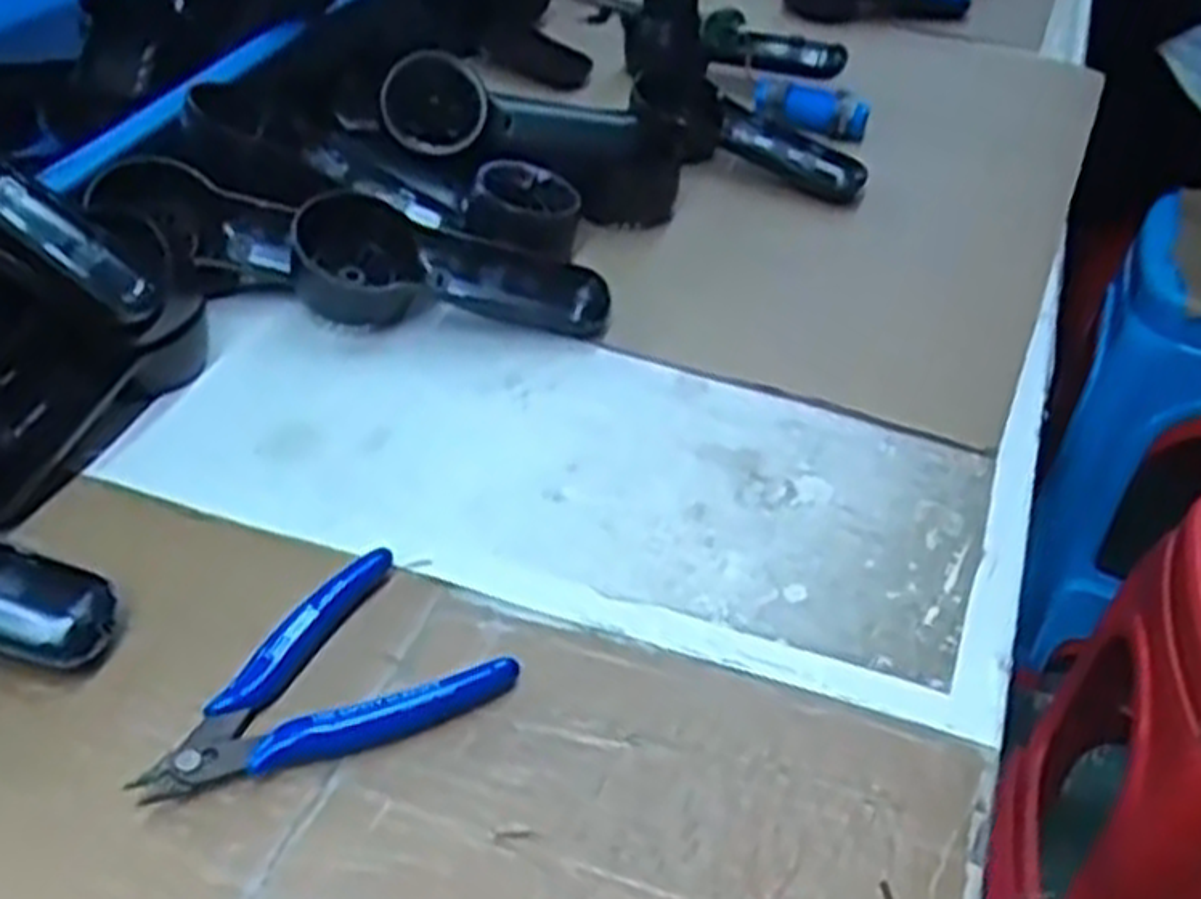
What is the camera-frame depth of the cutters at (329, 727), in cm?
40.5
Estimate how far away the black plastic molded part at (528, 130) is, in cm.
67.0
